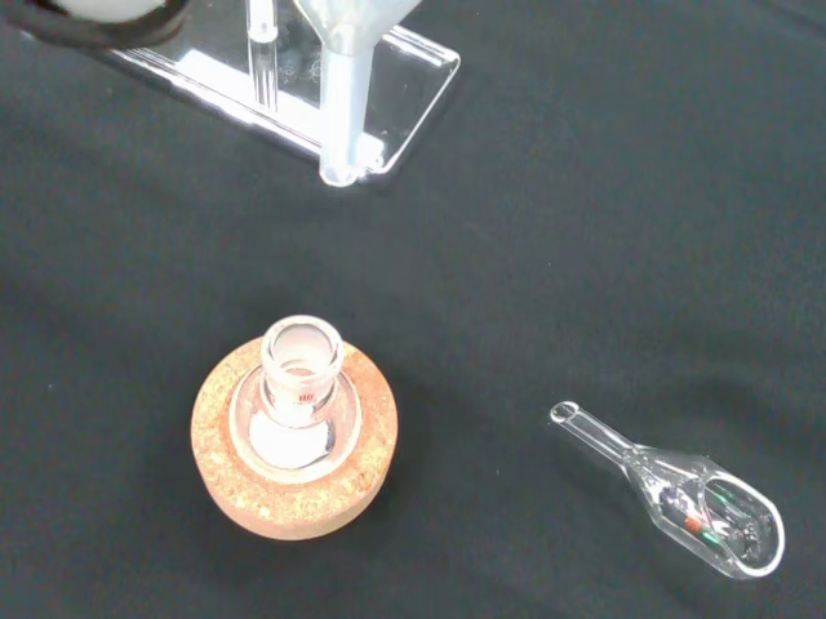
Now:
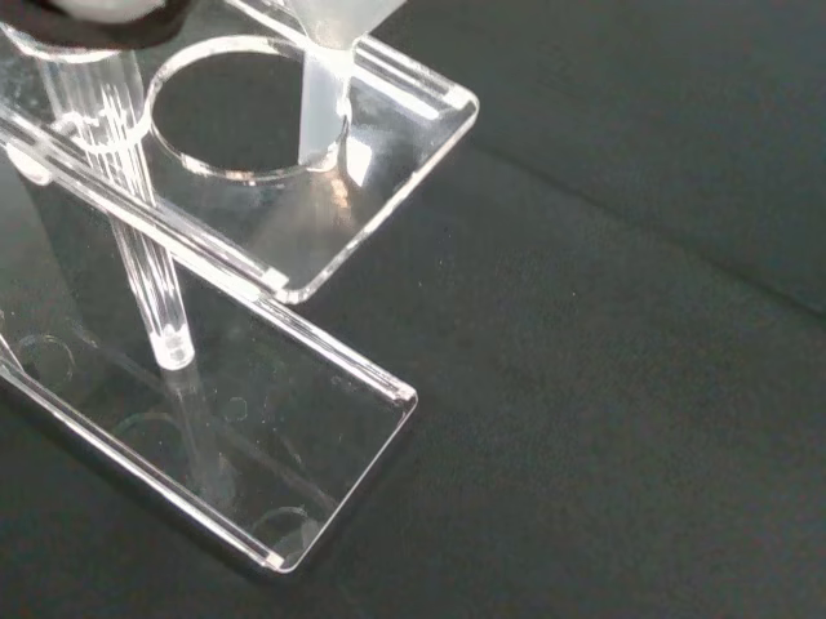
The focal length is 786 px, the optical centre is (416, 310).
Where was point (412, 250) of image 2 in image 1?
out of view
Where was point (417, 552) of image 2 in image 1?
[475, 161]
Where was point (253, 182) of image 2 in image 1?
out of view
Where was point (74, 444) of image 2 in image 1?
[195, 97]
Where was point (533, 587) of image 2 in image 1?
[564, 179]
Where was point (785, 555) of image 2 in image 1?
[747, 154]
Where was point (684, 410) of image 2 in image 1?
[665, 66]
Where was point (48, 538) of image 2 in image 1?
[193, 157]
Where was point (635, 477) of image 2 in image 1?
[632, 110]
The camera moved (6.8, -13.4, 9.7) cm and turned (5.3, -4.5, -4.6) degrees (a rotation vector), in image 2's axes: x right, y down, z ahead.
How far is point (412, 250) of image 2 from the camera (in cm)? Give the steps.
In image 1: out of view, so can't triangulate
Estimated depth ≈ 40.5 cm
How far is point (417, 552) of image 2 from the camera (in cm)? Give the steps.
In image 1: (475, 161)
Lens distortion: small
Corrected for the turn = (475, 161) rotated by (-5.3, 4.5, 4.6) degrees = (545, 242)
Disparity in y = 242 - 552 = -310 px
Pixels from centre = 242 - 310 = -68 px
Depth = (focal length × move down - pixels from centre × move ahead) / disparity = (786 × (-13.4) - (-68) × 9.7) / (-310) = (-10532.4 - (-659.6)) / (-310) = -9872.8 / (-310) = 31.8 cm
